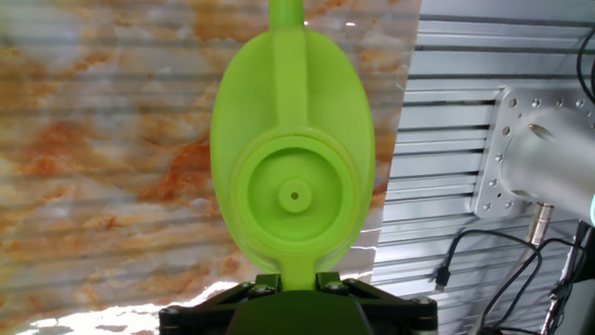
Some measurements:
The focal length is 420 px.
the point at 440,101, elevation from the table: 0mm
